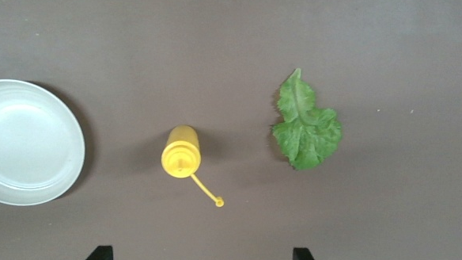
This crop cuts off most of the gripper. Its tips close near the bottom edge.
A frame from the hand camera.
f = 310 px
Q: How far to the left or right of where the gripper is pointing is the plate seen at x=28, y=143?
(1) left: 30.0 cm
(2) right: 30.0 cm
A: 1
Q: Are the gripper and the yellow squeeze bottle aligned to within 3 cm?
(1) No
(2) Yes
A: 1
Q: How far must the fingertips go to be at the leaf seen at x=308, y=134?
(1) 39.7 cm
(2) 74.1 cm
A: 1
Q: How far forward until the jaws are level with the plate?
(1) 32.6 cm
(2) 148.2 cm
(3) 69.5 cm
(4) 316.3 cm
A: 1
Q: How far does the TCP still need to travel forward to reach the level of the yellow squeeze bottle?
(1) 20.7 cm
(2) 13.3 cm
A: 1
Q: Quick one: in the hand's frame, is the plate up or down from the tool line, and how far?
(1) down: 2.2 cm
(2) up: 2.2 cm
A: 2
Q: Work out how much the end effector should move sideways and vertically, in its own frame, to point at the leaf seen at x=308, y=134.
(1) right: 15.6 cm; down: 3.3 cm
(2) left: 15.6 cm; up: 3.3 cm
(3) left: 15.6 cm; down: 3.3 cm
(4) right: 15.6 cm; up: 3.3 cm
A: 4
